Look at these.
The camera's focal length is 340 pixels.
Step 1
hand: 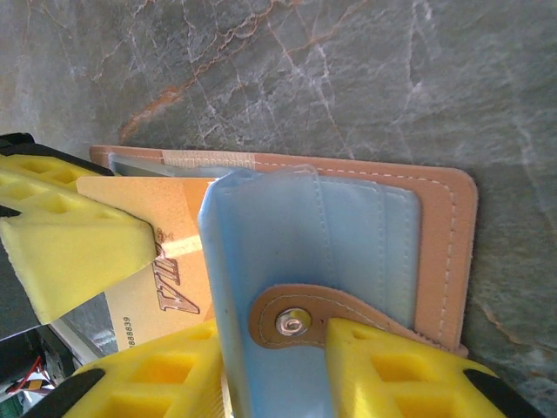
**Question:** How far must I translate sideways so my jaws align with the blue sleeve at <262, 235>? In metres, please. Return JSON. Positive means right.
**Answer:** {"right_m": -0.005}

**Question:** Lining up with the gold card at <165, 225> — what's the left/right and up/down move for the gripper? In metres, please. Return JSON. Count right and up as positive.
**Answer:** {"right_m": -0.039, "up_m": 0.018}

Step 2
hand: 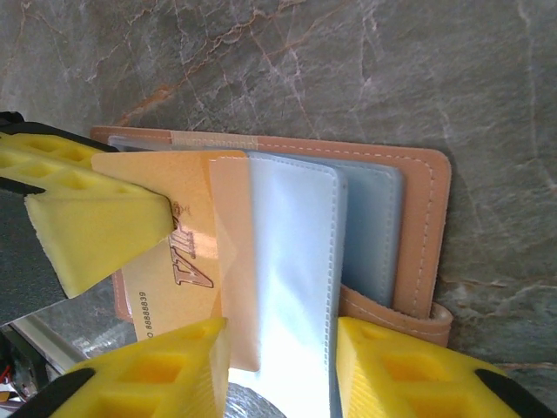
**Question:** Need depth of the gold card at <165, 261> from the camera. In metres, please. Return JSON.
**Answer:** {"result_m": 0.126}

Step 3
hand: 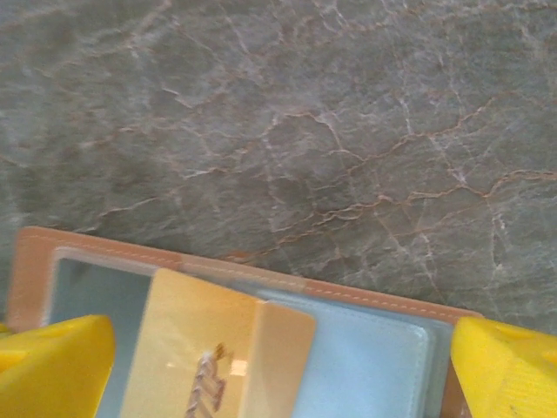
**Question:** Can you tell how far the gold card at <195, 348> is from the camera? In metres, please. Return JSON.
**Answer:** {"result_m": 0.109}

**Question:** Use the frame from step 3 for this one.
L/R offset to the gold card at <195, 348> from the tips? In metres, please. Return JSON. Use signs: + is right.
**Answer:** {"right_m": -0.028}

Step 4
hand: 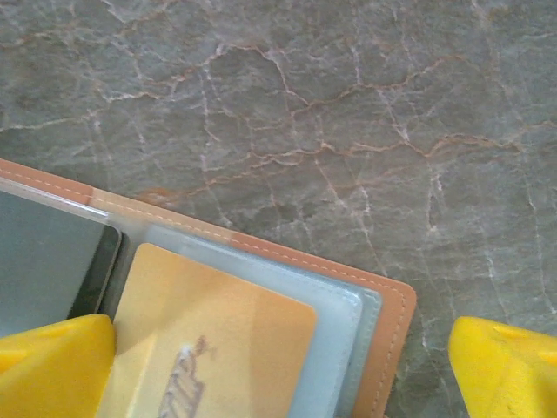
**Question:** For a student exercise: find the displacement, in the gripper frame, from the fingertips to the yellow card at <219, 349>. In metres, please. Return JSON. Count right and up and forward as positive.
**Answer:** {"right_m": -0.018, "up_m": -0.006, "forward_m": 0.000}

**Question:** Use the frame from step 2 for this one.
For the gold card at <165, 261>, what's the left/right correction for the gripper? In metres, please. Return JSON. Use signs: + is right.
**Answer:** {"right_m": -0.044}

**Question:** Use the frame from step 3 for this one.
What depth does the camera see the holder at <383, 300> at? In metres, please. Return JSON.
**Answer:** {"result_m": 0.113}

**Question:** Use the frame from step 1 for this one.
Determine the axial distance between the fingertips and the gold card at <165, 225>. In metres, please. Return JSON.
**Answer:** {"result_m": 0.029}

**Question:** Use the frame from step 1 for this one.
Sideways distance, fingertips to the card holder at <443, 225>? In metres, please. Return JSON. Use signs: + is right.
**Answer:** {"right_m": 0.034}

